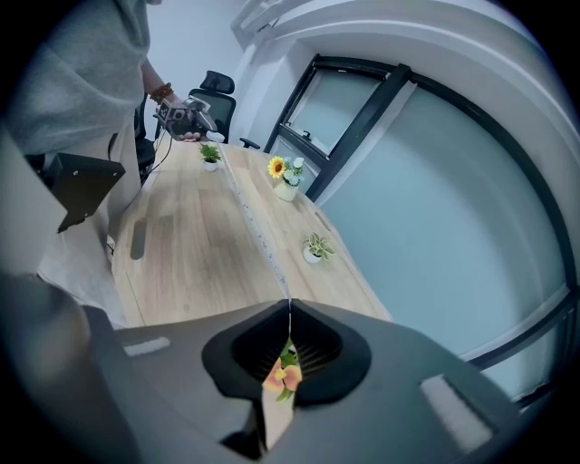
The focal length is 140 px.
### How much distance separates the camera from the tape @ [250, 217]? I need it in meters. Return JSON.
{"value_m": 0.430}

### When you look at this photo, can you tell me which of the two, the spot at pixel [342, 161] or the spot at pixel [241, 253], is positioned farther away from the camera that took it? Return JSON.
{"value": "spot at pixel [342, 161]"}

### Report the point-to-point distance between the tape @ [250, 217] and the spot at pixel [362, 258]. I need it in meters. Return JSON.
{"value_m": 0.786}

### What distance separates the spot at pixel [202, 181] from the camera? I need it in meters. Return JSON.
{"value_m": 0.427}

